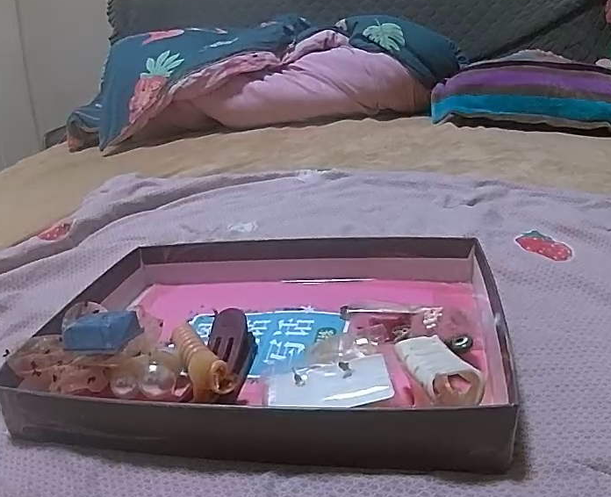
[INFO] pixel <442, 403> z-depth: 23 centimeters
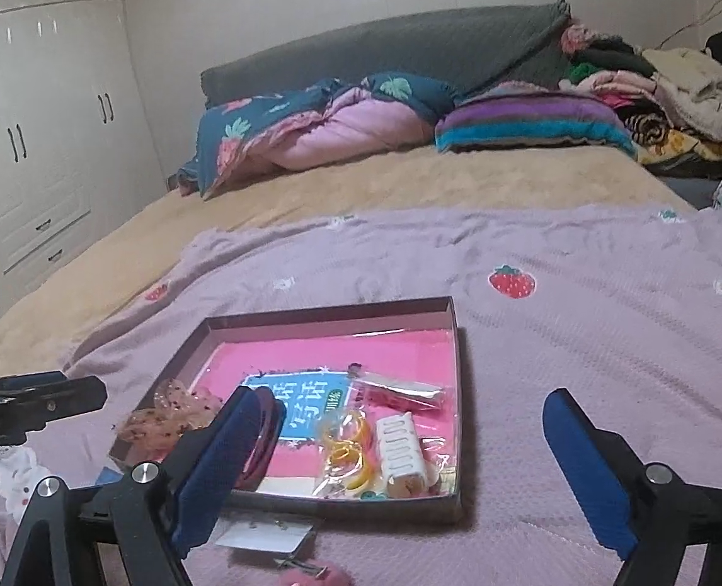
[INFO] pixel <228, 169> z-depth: 132 centimeters
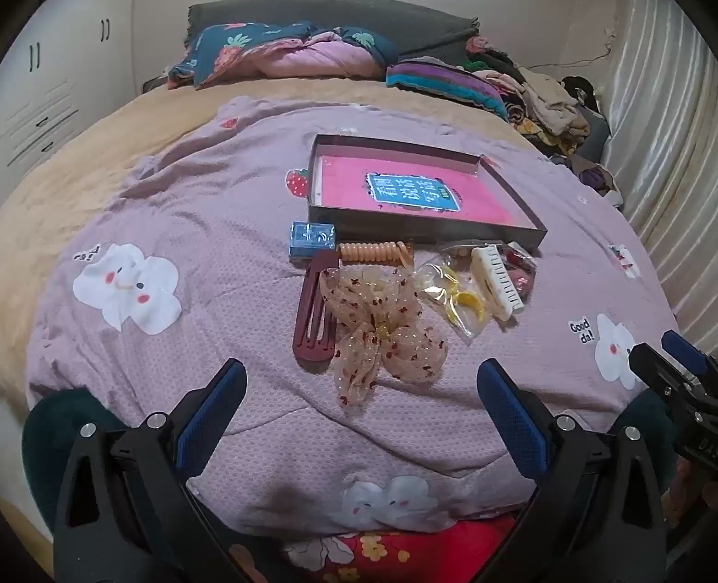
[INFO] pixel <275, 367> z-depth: 20 centimeters
